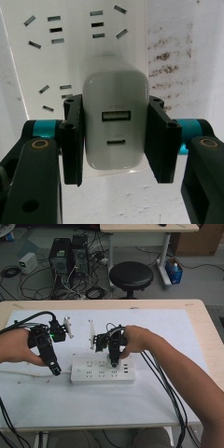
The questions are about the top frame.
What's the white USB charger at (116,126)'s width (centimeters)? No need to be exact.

Around 3 cm across.

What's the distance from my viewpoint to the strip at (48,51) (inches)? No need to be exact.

I'd say 5 in.

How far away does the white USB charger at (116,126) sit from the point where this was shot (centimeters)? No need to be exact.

Estimated at 10 cm.

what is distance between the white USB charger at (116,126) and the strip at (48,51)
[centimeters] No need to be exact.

Roughly 7 cm in a straight line.

